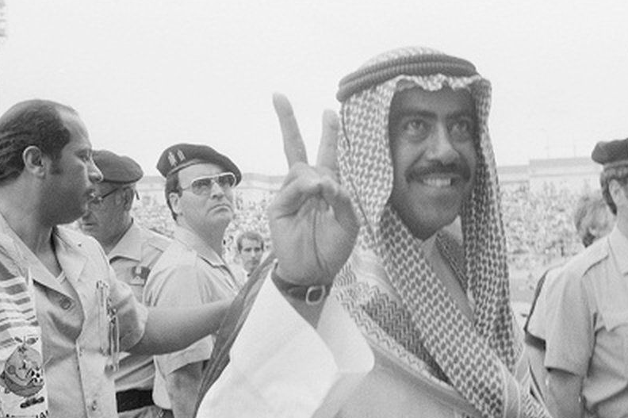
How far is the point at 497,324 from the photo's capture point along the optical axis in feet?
5.03

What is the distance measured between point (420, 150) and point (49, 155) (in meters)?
1.26

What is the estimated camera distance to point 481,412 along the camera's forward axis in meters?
1.38

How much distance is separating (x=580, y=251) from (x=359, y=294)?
2298 mm

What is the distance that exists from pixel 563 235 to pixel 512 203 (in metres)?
0.67

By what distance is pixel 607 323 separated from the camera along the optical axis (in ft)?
9.81

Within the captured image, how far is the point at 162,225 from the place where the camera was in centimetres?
405

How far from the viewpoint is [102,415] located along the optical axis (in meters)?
2.28

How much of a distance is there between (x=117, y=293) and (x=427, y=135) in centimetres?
115

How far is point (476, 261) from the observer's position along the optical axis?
1.58 meters

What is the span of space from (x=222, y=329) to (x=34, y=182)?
0.94m

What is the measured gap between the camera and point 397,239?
1.47 m

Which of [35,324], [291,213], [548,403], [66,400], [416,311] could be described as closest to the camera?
[291,213]

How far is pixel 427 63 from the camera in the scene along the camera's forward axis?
1485mm

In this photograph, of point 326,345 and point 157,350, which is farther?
point 157,350

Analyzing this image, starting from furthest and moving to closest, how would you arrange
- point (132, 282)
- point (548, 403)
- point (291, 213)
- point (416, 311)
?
point (132, 282) > point (548, 403) > point (416, 311) > point (291, 213)

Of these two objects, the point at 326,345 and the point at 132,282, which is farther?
the point at 132,282

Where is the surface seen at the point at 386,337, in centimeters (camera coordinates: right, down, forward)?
(10, 17, 139)

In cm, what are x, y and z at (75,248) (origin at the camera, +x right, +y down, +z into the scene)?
(-57, 9, 246)

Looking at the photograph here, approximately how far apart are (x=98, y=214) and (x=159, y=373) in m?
0.82

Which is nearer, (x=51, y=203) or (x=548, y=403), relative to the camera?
(x=51, y=203)

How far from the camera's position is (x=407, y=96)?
1.49 meters

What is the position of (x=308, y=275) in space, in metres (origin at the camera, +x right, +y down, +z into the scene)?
(-0.01, 0.08, 1.23)
